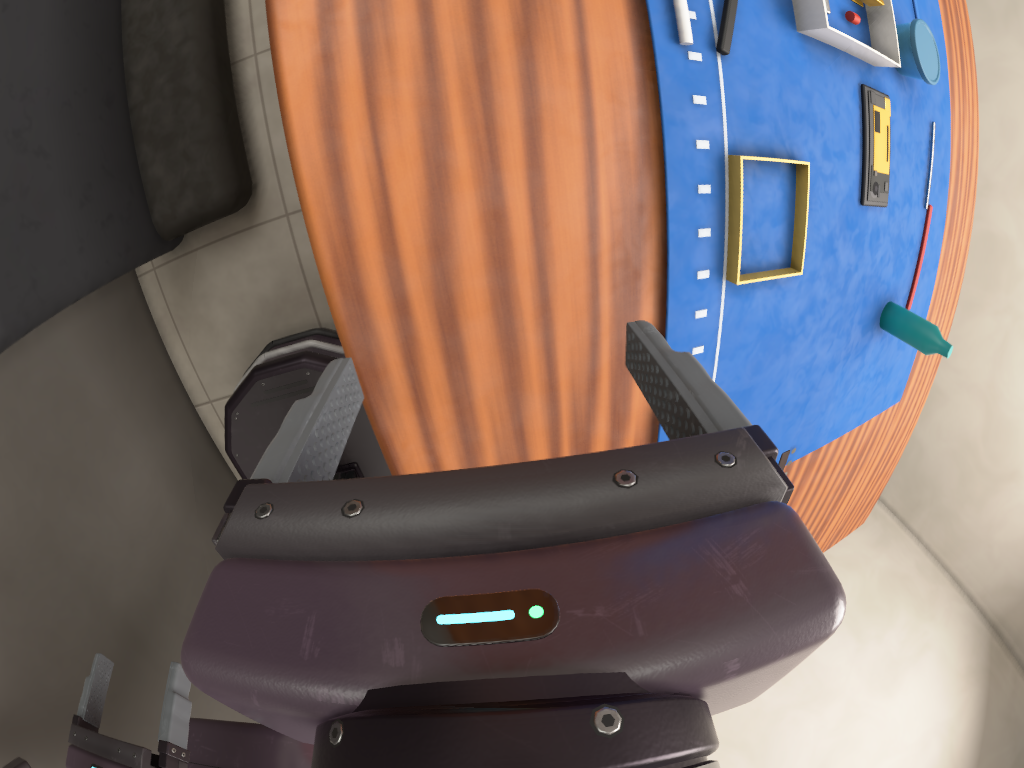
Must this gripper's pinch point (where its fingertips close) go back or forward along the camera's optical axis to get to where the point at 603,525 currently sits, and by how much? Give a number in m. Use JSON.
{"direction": "back", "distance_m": 0.101}

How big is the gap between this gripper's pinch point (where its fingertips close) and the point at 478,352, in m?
0.21

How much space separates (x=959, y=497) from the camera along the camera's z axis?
1.27 meters

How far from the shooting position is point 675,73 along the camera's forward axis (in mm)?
267

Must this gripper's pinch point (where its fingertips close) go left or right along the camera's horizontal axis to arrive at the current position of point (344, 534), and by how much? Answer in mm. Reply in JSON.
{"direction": "left", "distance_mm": 21}

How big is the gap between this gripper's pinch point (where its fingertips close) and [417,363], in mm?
215

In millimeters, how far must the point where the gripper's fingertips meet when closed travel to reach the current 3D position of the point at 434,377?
221

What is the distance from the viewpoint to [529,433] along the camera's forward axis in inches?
17.06

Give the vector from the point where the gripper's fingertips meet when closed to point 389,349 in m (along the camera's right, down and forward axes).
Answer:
(-0.099, -0.021, 0.188)

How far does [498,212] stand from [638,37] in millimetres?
208

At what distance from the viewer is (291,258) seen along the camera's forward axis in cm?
93.2

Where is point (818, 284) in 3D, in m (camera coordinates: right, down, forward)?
(0.393, -0.128, 0.417)

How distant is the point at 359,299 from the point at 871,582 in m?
2.73

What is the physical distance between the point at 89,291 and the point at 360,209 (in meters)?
0.68

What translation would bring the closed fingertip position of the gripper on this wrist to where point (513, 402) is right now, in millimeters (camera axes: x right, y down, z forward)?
(10, 28, 246)

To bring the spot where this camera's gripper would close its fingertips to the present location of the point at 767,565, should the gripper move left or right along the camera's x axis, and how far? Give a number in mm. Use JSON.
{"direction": "right", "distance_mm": 47}

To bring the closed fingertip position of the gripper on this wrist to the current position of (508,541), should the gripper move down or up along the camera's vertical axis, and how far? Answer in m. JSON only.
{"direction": "down", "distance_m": 0.035}

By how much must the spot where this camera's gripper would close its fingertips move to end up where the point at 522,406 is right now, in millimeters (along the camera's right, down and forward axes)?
(19, 32, 251)

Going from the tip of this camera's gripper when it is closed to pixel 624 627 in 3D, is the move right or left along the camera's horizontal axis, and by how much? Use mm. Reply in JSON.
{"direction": "right", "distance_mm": 24}

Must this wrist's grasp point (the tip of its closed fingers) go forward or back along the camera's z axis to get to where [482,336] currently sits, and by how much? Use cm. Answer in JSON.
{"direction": "forward", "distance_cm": 20.3}
